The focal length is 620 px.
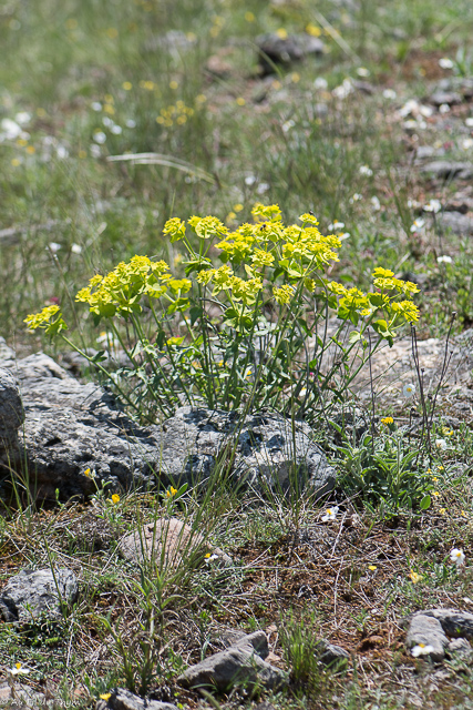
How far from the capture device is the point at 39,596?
7.06 ft

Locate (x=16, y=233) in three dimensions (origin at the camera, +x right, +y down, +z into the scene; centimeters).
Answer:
(-180, -99, 502)

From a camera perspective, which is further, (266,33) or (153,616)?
(266,33)

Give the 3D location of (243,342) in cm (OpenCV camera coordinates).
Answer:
(3, -6, 288)

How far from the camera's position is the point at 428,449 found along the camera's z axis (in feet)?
8.08

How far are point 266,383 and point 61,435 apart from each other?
92 centimetres

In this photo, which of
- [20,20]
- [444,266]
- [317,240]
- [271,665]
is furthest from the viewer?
[20,20]

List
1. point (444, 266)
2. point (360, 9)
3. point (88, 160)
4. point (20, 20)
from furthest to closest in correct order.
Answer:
point (20, 20) > point (360, 9) > point (88, 160) > point (444, 266)

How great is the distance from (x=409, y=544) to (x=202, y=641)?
33.2 inches

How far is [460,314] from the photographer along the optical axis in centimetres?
343

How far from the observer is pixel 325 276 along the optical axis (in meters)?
4.01

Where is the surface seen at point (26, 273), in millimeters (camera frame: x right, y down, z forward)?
(-1444, -559, 4223)

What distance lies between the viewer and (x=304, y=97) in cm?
579

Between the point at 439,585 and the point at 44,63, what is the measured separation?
29.8 feet

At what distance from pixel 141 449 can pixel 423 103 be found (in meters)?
4.75

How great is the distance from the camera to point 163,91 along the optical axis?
21.6 feet

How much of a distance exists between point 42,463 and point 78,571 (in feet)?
1.67

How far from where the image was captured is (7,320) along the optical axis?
154 inches

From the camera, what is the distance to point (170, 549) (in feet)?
7.54

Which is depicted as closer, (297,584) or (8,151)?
(297,584)

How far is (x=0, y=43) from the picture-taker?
9.83 meters

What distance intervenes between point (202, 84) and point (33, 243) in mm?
3392

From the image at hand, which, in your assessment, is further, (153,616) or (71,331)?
(71,331)
